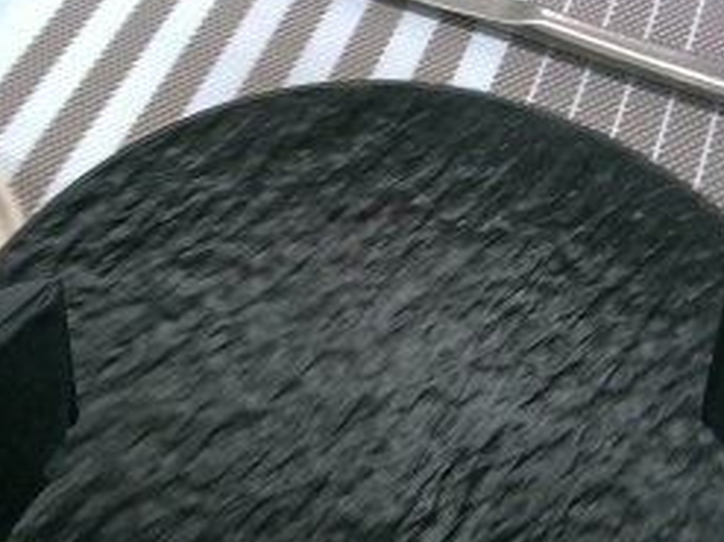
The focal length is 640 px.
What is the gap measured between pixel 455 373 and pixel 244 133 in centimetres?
7.7

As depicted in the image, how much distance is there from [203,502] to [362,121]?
3.79 inches

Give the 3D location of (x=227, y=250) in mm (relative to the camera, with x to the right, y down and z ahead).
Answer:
(-32, -5, 151)

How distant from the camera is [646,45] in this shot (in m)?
0.19

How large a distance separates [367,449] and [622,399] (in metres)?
0.06

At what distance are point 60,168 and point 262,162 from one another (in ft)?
0.21

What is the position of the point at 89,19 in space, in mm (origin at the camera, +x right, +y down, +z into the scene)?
(-86, -80, 195)

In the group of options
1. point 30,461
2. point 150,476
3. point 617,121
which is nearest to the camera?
point 30,461

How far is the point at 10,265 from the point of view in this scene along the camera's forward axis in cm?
14.2

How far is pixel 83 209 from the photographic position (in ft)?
0.48

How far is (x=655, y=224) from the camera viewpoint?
0.498ft

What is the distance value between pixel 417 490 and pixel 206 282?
6.7 centimetres

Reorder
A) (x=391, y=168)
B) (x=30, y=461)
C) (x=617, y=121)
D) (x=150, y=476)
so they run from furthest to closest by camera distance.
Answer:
(x=617, y=121), (x=391, y=168), (x=150, y=476), (x=30, y=461)

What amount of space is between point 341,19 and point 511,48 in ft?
0.17

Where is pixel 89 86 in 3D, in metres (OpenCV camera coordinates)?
(-0.082, -0.056, 0.186)

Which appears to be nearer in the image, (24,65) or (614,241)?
(614,241)

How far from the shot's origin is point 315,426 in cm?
14.2

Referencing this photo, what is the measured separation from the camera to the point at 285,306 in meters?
0.15

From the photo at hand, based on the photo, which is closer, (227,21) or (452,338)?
(452,338)

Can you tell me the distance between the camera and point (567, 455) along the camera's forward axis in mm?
141

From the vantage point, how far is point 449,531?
136mm

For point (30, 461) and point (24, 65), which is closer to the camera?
point (30, 461)

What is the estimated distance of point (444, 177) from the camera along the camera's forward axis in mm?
158
